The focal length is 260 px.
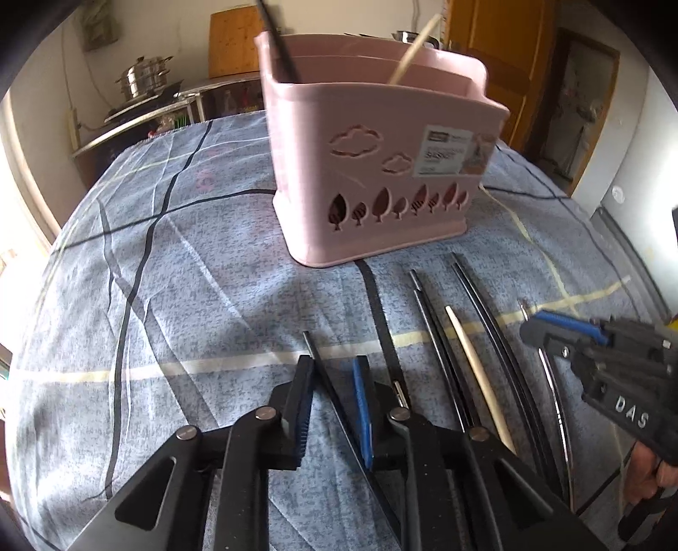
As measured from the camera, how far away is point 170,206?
0.200 meters

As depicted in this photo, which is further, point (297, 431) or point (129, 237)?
point (129, 237)

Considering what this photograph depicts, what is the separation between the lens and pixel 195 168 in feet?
0.787

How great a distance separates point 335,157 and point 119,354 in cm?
17.1

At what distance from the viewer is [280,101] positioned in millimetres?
88

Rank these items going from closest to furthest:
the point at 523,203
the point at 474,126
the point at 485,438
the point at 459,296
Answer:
1. the point at 485,438
2. the point at 474,126
3. the point at 459,296
4. the point at 523,203

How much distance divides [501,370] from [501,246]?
11.0 centimetres

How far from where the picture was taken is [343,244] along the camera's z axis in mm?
161

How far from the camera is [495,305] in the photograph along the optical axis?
150 millimetres

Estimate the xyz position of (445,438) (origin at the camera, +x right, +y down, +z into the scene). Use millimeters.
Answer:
(35, 45, 69)

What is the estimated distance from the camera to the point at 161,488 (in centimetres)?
4.6

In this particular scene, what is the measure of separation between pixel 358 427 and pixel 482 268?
13.9cm

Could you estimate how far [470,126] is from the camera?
0.113 meters

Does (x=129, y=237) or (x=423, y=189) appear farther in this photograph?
(x=129, y=237)

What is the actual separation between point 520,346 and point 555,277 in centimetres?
9.3

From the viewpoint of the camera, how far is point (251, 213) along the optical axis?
192 millimetres

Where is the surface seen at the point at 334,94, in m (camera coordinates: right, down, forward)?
(-0.001, -0.083, 0.083)
